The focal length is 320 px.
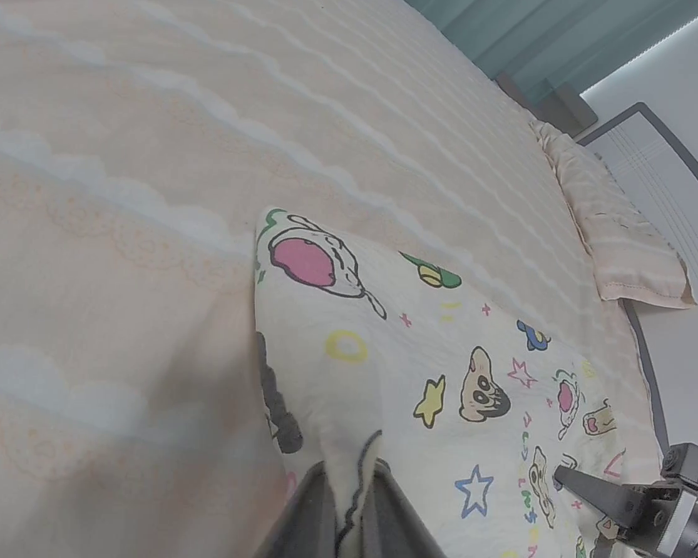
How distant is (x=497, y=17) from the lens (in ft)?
3.56

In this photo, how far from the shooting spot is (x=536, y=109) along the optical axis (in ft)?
4.52

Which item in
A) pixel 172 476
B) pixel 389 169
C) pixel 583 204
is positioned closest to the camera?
pixel 172 476

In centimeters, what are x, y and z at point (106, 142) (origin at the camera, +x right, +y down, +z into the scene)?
(-10.4, -6.0, 11.5)

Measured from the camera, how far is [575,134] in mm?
1214

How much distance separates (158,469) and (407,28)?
0.80 metres

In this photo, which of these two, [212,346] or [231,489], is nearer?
[231,489]

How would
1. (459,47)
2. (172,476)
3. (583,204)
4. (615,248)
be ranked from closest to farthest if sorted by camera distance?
1. (172,476)
2. (615,248)
3. (583,204)
4. (459,47)

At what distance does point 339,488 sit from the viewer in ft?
0.24

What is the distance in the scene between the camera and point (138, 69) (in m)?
0.14

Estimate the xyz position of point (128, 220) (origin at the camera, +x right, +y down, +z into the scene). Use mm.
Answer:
(-84, -23, 109)

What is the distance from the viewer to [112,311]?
0.306 feet

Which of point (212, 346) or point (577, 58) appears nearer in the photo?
point (212, 346)

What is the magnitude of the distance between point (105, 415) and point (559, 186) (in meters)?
0.99

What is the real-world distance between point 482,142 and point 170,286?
0.49m

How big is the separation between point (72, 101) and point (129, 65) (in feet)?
0.14

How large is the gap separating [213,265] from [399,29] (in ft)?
2.10

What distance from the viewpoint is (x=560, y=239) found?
0.52 metres

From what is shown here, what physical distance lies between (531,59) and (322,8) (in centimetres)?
144.1

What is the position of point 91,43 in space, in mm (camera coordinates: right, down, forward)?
(-142, -134, 128)

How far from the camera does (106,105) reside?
0.397 feet

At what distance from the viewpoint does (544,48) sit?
118.1 centimetres

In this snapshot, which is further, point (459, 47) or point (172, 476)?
point (459, 47)
